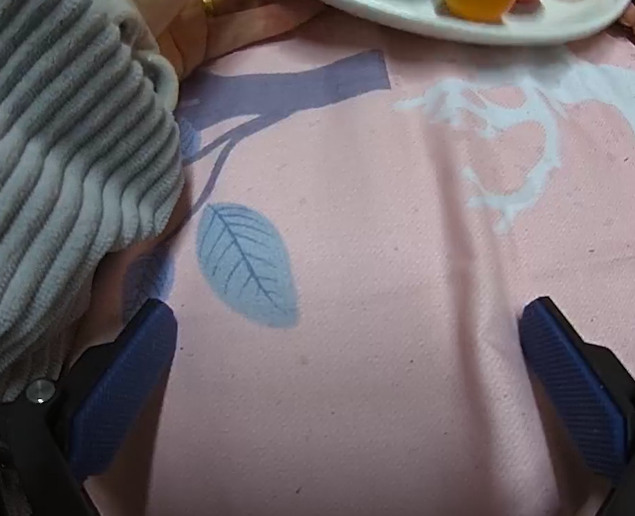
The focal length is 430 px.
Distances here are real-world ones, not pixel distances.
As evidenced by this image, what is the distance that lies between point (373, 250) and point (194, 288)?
0.179 ft

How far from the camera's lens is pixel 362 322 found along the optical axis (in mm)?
116

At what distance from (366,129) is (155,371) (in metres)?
0.105

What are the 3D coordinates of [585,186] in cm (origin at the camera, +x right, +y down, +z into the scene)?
(9.6, -2.2, 12.9)

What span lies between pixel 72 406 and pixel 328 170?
104 millimetres

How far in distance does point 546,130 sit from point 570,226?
0.043 meters

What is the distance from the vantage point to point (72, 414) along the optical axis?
0.227 feet

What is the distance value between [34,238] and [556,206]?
150mm

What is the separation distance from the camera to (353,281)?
0.122 metres

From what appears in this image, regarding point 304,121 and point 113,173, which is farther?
point 304,121

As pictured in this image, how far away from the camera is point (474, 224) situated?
0.415 ft

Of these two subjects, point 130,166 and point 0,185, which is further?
point 130,166

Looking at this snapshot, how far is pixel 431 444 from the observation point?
0.329ft

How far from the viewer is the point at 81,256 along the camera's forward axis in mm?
87

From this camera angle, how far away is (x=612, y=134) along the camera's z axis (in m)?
0.138

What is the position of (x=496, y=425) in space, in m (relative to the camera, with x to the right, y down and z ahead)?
(0.046, 0.046, 0.100)

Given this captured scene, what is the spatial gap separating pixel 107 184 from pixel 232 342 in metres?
0.054

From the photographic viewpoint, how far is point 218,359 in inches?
4.50

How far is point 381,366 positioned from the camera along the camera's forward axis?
111 mm

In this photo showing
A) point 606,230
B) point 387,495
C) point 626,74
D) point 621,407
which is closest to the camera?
point 621,407

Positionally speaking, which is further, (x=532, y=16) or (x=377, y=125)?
(x=532, y=16)

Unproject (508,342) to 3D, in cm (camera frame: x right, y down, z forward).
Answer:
(5.2, 2.5, 10.9)

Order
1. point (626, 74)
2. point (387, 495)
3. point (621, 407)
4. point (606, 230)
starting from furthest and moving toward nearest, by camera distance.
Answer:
point (626, 74) > point (606, 230) > point (387, 495) > point (621, 407)
